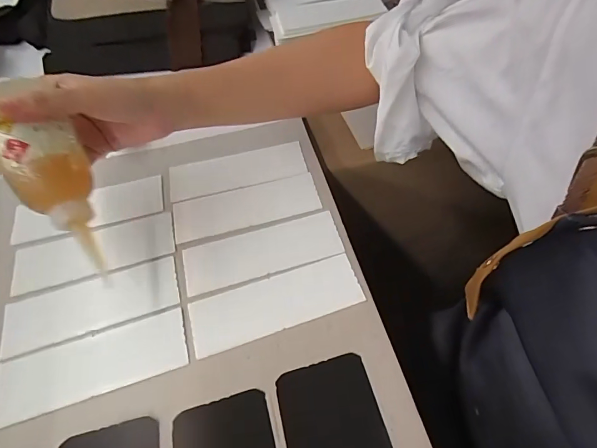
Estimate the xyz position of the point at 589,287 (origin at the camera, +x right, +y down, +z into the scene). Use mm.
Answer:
(172, 37, 229)

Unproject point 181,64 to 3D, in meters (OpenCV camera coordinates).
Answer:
(-0.160, -0.220, 0.571)

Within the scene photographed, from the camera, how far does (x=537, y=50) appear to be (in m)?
0.24

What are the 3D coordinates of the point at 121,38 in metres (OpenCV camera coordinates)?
(-0.239, -0.251, 0.568)

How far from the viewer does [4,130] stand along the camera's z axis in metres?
0.31

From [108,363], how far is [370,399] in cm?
21.2

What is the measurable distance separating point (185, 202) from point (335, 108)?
190 millimetres

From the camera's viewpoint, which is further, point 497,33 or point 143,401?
point 143,401

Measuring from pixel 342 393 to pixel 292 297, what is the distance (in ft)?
0.29

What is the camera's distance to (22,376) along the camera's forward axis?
13.35 inches

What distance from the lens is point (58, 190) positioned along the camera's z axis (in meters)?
0.33

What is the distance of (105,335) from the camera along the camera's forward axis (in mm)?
354

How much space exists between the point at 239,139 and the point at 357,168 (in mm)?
144

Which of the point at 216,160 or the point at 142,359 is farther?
the point at 216,160

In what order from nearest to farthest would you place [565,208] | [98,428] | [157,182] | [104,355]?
[565,208] < [98,428] < [104,355] < [157,182]

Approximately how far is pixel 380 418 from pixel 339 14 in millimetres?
512

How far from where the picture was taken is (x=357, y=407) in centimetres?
30.3

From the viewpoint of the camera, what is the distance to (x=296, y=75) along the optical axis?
1.336ft

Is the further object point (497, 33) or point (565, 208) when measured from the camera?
point (497, 33)

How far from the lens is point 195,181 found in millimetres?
445

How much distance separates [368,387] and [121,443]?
18.5 cm

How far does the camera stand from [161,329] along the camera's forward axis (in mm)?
353

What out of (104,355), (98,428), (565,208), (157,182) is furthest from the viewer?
(157,182)
